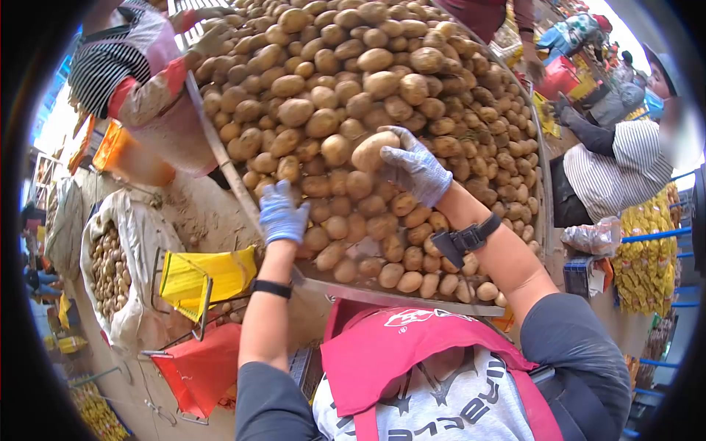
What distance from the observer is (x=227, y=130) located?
18.25 inches

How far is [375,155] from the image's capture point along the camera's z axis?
1.066 ft

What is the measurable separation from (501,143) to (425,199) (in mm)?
451

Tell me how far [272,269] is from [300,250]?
13.0 cm

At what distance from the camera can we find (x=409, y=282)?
1.653 feet

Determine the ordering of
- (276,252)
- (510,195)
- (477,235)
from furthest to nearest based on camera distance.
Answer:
(510,195) > (276,252) > (477,235)

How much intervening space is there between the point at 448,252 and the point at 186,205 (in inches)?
67.26

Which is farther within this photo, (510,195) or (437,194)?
(510,195)

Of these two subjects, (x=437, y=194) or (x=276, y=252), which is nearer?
(x=437, y=194)

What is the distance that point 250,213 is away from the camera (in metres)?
0.44

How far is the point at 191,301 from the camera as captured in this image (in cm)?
64.6

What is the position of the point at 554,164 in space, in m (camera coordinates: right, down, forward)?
(0.698, -0.206, 0.605)

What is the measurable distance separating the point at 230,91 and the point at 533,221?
3.288 ft

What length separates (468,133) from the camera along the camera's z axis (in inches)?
20.49

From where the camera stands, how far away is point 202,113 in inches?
17.26

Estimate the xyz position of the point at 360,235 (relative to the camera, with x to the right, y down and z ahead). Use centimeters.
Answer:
(-1.2, 3.4, 50.0)

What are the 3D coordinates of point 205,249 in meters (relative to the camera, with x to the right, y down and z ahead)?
(-1.088, 0.198, 1.241)

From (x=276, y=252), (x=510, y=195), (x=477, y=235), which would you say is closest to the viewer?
(x=477, y=235)

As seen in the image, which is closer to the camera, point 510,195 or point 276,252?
point 276,252

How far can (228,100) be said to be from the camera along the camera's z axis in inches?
16.56

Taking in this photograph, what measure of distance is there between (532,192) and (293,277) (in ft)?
2.58

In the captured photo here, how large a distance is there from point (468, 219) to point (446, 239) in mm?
56

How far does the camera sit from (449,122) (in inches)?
18.20
